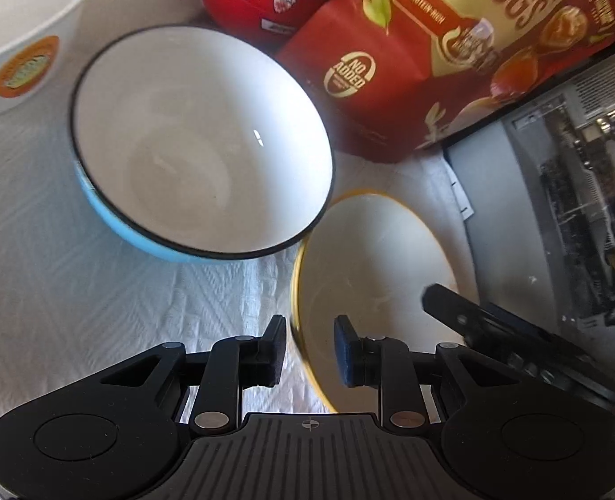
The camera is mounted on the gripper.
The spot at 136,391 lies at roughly 6.5 centimetres from the camera.
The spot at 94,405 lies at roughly 5.7 centimetres from the camera.
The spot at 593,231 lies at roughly 23.6 centimetres from the camera.
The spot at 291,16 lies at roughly 18.6 centimetres from the camera.
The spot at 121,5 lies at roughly 17.7 centimetres from the camera.
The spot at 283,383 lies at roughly 20.2 centimetres from the camera.
